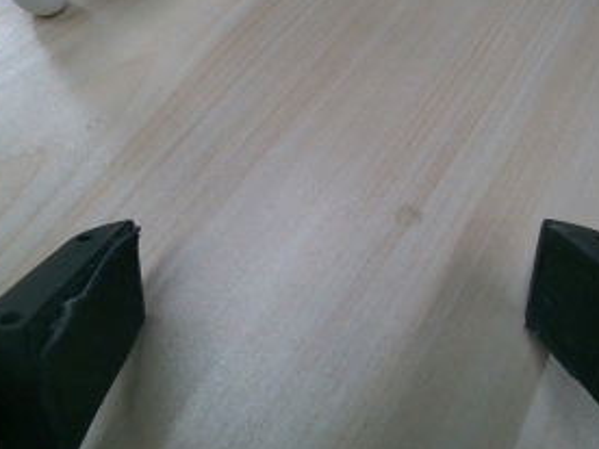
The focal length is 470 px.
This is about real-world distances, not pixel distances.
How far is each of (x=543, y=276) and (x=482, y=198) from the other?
1.43 inches

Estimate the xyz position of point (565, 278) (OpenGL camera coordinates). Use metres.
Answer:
(0.045, -0.009, -0.081)

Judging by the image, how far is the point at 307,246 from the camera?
11.2 cm

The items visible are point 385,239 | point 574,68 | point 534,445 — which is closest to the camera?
point 534,445

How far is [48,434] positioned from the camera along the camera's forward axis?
0.198 feet

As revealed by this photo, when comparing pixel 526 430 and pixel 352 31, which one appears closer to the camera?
pixel 526 430

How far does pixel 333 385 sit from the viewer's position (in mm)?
98

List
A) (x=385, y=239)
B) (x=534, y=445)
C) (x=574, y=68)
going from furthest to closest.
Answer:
(x=574, y=68), (x=385, y=239), (x=534, y=445)

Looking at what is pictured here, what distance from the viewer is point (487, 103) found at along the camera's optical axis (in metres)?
0.133

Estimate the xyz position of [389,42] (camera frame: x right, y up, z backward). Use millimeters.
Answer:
(27, 56, -144)

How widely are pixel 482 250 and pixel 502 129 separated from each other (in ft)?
0.126

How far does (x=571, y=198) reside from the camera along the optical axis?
119 millimetres

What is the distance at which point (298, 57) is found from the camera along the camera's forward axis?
140 mm

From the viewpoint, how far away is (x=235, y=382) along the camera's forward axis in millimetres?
98

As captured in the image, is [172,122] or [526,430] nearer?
[526,430]

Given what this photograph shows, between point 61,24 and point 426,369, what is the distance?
14.4 centimetres

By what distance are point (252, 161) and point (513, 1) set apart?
0.344 ft

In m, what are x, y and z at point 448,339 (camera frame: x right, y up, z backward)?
(0.032, -0.025, -0.103)

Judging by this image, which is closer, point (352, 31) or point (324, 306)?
point (324, 306)

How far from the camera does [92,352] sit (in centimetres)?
7.0

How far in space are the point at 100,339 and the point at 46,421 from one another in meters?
0.015

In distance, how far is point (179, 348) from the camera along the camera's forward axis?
0.329ft
